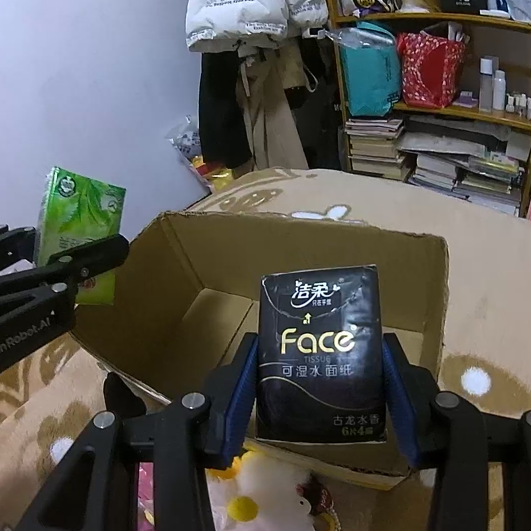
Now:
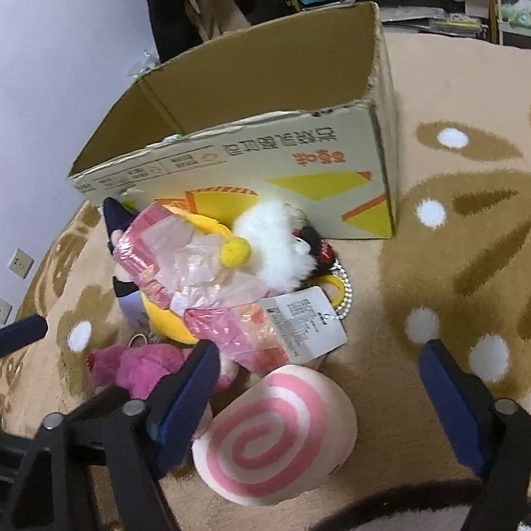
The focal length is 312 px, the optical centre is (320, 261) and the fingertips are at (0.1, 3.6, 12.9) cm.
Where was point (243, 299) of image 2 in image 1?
out of view
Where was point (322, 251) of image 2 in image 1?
[321, 503]
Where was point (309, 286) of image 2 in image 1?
[303, 527]
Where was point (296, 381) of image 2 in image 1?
out of view
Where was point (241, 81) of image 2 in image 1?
[274, 265]
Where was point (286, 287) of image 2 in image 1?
out of view
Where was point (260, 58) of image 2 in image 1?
[301, 254]
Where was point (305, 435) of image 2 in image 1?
out of view
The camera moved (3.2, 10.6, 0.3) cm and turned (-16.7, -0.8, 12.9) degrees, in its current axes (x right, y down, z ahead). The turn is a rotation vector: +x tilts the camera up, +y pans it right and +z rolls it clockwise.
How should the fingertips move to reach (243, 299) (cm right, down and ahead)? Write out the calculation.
In image 1: out of view, so can't triangulate
Depth by eye ~ 16.2 cm
Right of the camera = (x - centre x) * depth / focal length = (243 - 320) * 16.2 / 312 = -4.0 cm
Down from the camera = (y - centre y) * depth / focal length = (299 - 261) * 16.2 / 312 = 2.0 cm
From the fingertips = (right, down, depth) - fingertips = (-4.0, 2.0, 16.2) - (0.1, 3.6, 12.9) = (-4.1, -1.6, 3.3) cm
Would the fingertips close on that exact spot? no
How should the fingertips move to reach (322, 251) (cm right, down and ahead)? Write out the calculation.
In image 1: (321, 503)
Lens distortion: too large to triangulate
Depth by eye ~ 19.0 cm
Right of the camera = (x - centre x) * depth / focal length = (322 - 320) * 19.0 / 312 = 0.1 cm
Down from the camera = (y - centre y) * depth / focal length = (251 - 261) * 19.0 / 312 = -0.6 cm
From the fingertips = (right, down, depth) - fingertips = (0.1, -0.6, 19.0) - (0.1, 3.6, 12.9) = (0.0, -4.2, 6.1) cm
Would the fingertips close on that exact spot? no
